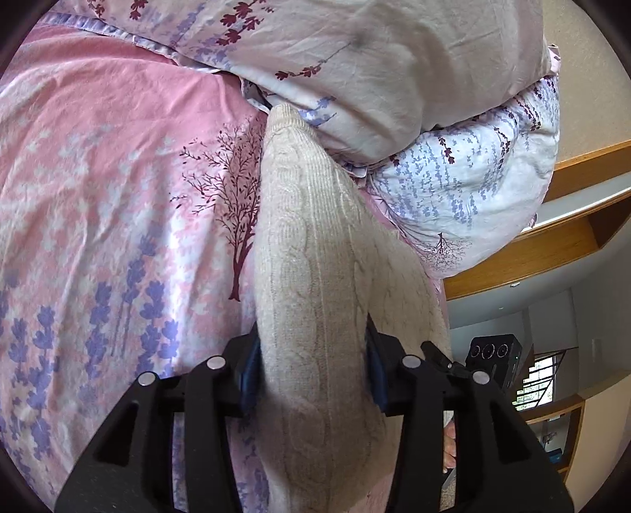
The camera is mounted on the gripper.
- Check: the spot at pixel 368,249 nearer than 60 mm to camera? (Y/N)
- N
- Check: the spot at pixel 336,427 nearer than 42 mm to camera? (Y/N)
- N
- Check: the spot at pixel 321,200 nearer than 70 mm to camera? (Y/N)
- N
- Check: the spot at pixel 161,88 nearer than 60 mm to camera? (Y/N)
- N
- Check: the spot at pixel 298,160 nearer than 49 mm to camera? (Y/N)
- N
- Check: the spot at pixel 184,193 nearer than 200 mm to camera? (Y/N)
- Y
